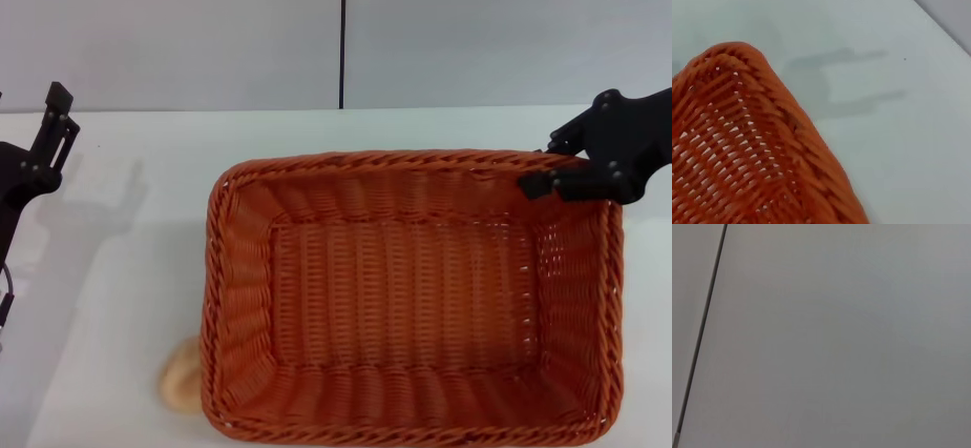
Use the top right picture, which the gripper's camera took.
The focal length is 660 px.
1. Tell me the distance from the camera to pixel (850, 118). Tell me briefly.
Measured from the camera, pixel (850, 118) is 0.559 m away.
2. How far into the scene is pixel (943, 211), counting from the camera? Tell me briefly.
The distance between the lens and pixel (943, 211) is 0.468 m.
3. Determine whether pixel (868, 91) or pixel (781, 30) is closer to the camera. Use a full sentence.
Of pixel (868, 91) and pixel (781, 30), the lower depth value goes to pixel (868, 91).
4. Pixel (851, 62) is it farther from camera than pixel (934, 128)?
yes
5. Now find how far pixel (943, 211) is from pixel (781, 30). Tell me briefly.
The Euclidean distance from pixel (781, 30) to pixel (943, 211) measures 0.296 m.
